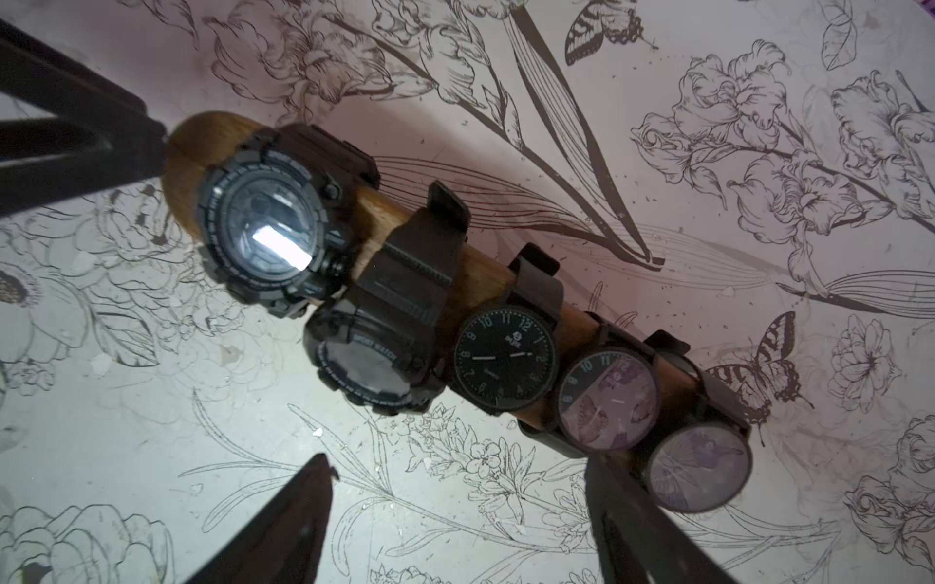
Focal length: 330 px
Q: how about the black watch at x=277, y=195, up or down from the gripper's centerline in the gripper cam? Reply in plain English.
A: Direction: up.
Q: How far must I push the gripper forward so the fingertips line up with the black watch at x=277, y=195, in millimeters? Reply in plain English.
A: Around 44 millimetres to go.
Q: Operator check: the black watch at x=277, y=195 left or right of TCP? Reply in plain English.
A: Confirmed: left.
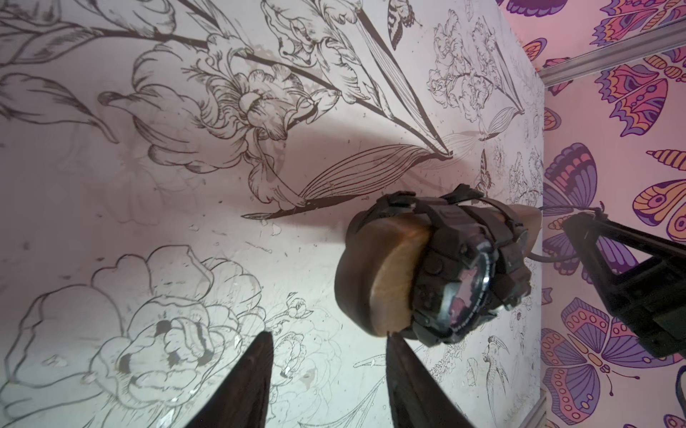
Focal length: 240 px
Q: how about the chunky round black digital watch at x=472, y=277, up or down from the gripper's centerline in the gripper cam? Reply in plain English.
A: Direction: up.
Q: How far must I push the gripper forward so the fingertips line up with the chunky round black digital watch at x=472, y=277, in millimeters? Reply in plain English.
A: Around 23 millimetres to go.
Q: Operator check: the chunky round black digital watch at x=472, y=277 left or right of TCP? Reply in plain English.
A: Confirmed: right.
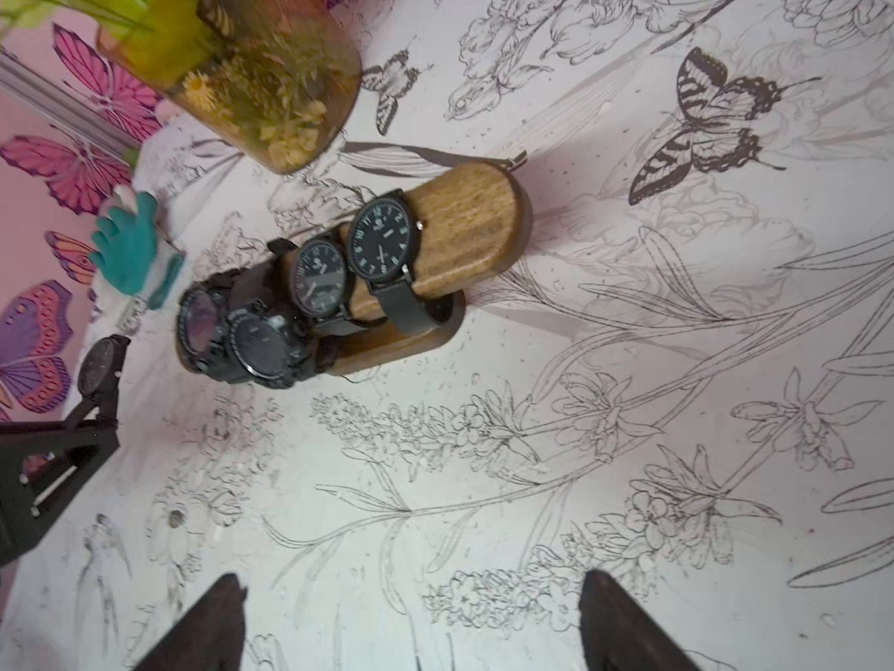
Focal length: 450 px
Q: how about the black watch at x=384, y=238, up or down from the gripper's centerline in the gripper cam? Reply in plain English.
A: Direction: up.
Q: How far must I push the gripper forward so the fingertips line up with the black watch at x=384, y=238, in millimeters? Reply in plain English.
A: Around 157 millimetres to go.
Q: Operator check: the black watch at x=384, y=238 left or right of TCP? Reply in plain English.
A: Confirmed: left.
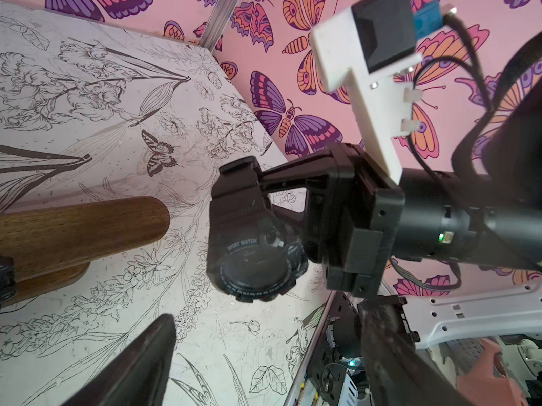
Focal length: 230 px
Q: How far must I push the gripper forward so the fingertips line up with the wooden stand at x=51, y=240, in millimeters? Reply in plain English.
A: Around 90 millimetres to go.
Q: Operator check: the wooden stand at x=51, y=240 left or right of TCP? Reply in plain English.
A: Confirmed: left.
